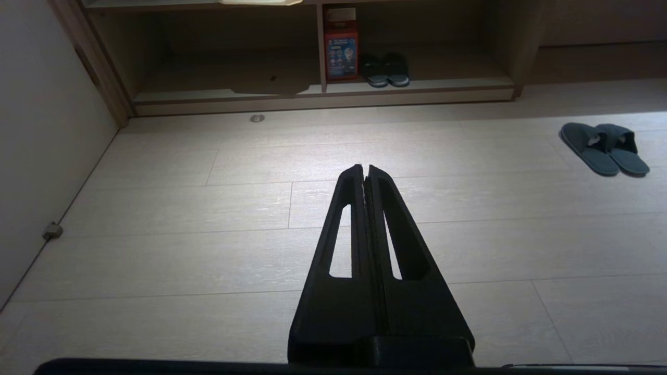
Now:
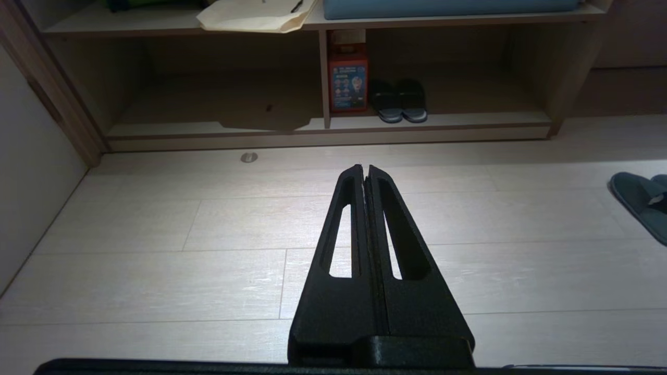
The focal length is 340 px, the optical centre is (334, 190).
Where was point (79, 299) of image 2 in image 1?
[124, 220]
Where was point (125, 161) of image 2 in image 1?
[149, 123]
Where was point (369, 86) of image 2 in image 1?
[359, 57]
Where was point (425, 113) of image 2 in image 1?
[407, 79]
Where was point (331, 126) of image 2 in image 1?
[327, 90]
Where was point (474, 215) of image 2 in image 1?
[447, 156]
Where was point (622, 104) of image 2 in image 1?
[578, 73]
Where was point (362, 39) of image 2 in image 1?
[353, 17]
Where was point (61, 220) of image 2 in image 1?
[100, 167]
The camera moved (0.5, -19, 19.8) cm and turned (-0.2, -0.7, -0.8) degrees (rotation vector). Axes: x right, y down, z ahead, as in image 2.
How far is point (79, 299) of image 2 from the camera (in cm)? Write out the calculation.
In image 1: (124, 220)
Lens distortion: small
Corrected for the turn = (124, 220) rotated by (0.2, 0.7, 0.8) degrees = (129, 216)
Parallax in y = 216 − 299 = -83 px
Pixels from centre = 216 − 190 = 26 px
Depth = (focal length × move down − pixels from centre × move ahead) / parallax = (340 × (-19) − 26 × 19.8) / (-83) = (-6460 − 514.8) / (-83) = -6974.8 / (-83) = 84.0 cm
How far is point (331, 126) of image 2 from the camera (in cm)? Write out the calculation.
In image 1: (327, 90)
Lens distortion: small
Corrected for the turn = (327, 90) rotated by (0.2, 0.7, 0.8) degrees = (333, 89)
Parallax in y = 89 − 126 = -37 px
Pixels from centre = 89 − 190 = -101 px
Depth = (focal length × move down − pixels from centre × move ahead) / parallax = (340 × (-19) − (-101) × 19.8) / (-37) = (-6460 − (-1999.8)) / (-37) = -4460.2 / (-37) = 120.5 cm
